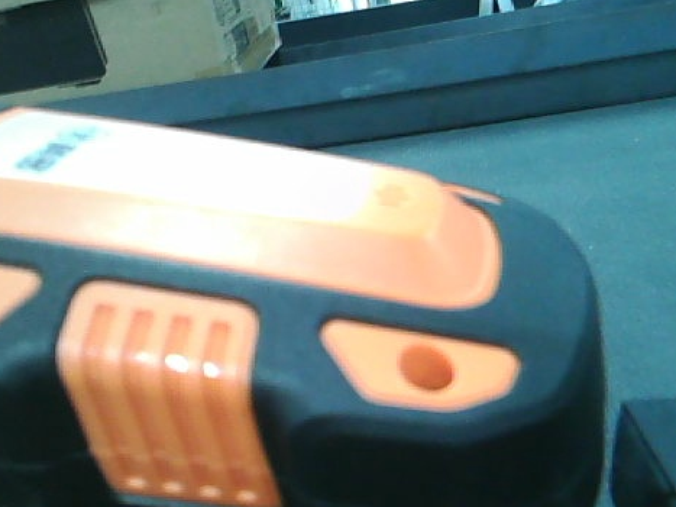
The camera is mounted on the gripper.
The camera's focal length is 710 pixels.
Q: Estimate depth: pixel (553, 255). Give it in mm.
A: 104 mm
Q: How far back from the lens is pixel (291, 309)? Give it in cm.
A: 8.8 cm
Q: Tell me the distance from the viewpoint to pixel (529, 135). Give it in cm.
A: 59.2 cm
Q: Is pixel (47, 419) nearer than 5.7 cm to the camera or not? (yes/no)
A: No
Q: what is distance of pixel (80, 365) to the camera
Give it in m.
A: 0.080 m
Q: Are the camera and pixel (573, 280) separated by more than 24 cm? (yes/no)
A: No
